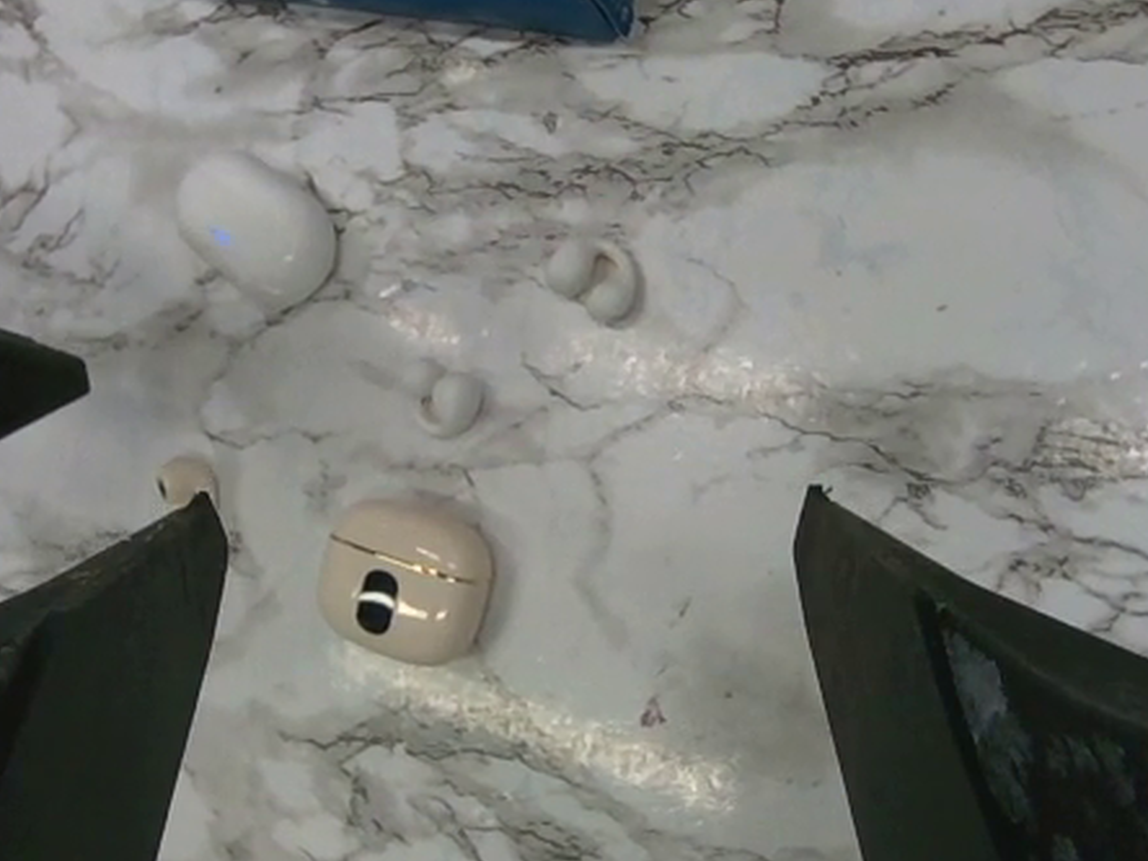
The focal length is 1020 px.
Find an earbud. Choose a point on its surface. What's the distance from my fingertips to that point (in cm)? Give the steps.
Where the fingertips would meet: pixel (505, 525), depth ≈ 14.9 cm
Earbud: pixel (595, 275), depth ≈ 30.8 cm
Forward = object depth - fingertip depth = 30.8 - 14.9 = 15.9 cm
Right of the fingertips ≈ 2.1 cm
Down from the fingertips ≈ -5.5 cm
Straight-line distance = sqrt(forward^2 + right^2 + down^2) = sqrt(15.9^2 + 2.1^2 + (-5.5)^2) = 17.0 cm
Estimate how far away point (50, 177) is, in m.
0.41
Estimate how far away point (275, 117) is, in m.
0.37
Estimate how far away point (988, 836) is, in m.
0.09
